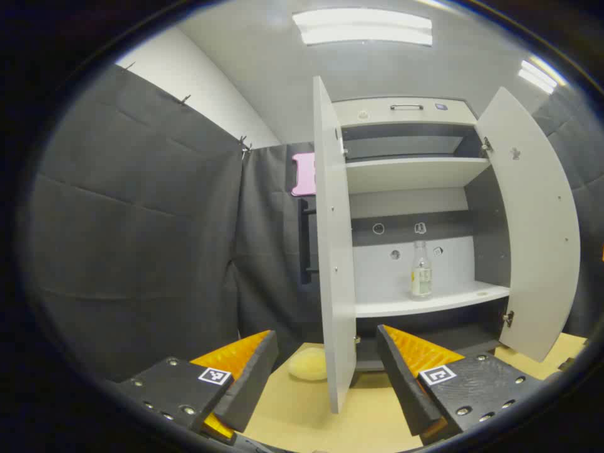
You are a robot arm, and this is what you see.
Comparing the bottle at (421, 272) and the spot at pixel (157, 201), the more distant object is the spot at pixel (157, 201).
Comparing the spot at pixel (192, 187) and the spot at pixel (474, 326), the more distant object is the spot at pixel (192, 187).
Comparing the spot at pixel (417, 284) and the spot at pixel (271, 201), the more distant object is the spot at pixel (271, 201).
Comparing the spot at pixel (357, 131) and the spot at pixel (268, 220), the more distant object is the spot at pixel (268, 220).
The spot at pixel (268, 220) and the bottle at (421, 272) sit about 1146 millimeters from each other.
